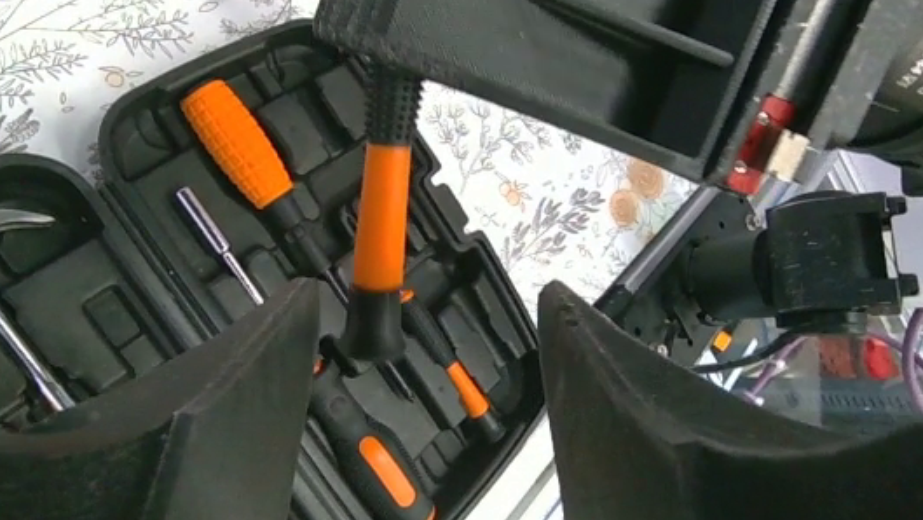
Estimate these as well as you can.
Left or right: which way must the jaws travel to line up with the case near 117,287?

Left.

Relative to the gripper, how far over to the left or right is the orange-handled screwdriver near 374,461?

2.8 centimetres to the left.

Estimate the left/right move needed to align the gripper with the black-and-orange screwdriver near 231,133.

9.3 centimetres to the left.

Camera distance of the orange-handled screwdriver near 374,461?

Approx. 31.5 centimetres.

What advance is still needed to bring the fingertips level with the case?

Approx. 7.2 centimetres.

